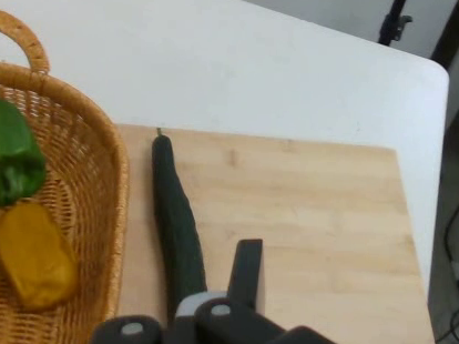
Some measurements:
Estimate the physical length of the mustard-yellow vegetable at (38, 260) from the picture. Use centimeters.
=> 8.9 cm.
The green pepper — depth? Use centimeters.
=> 56.7 cm.
